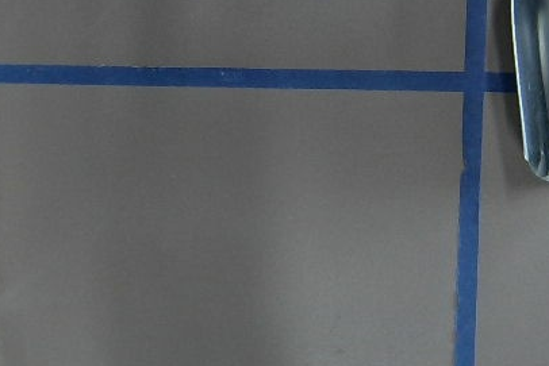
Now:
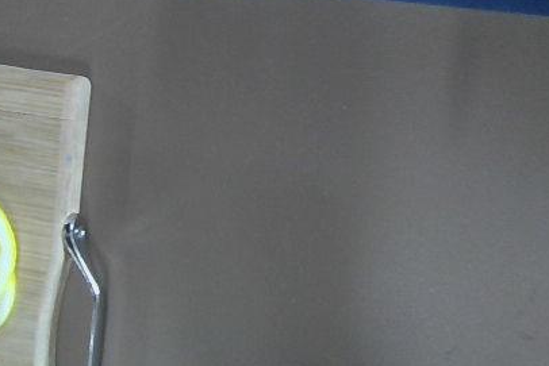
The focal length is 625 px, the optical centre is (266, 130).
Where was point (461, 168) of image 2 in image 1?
[271, 216]
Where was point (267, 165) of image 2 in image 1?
[114, 230]
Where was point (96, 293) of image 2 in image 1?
out of view
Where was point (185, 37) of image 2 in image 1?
[37, 130]
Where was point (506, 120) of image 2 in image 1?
[300, 174]
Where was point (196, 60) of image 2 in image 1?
[48, 148]
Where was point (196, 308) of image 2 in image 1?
[65, 361]
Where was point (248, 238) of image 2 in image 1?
[103, 294]
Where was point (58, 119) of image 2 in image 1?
out of view
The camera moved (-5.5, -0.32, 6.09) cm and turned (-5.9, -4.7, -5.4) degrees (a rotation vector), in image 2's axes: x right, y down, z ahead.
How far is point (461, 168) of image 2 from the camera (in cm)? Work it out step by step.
Same point in image 1: (271, 216)
Lens distortion: small
Without the rotation = (271, 216) rotated by (5.9, 4.7, 5.4) degrees = (317, 154)
Parallax in x = 317 - 461 = -144 px
Pixels from centre = 317 - 266 = 51 px
Depth = (focal length * move right - pixels from centre * move ahead) / parallax = (625 * (-5.5) - 51 * 6.09) / (-144) = (-3437.5 - 310.59) / (-144) = -3748.09 / (-144) = 26.0 cm
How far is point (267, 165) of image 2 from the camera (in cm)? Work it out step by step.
Same point in image 1: (114, 230)
Lens distortion: small
Without the rotation = (114, 230) rotated by (5.9, 4.7, 5.4) degrees = (163, 152)
Parallax in x = 163 - 267 = -104 px
Pixels from centre = 163 - 266 = -103 px
Depth = (focal length * move right - pixels from centre * move ahead) / parallax = (625 * (-5.5) - (-103) * 6.09) / (-104) = (-3437.5 - (-627.27)) / (-104) = -2810.23 / (-104) = 27.0 cm
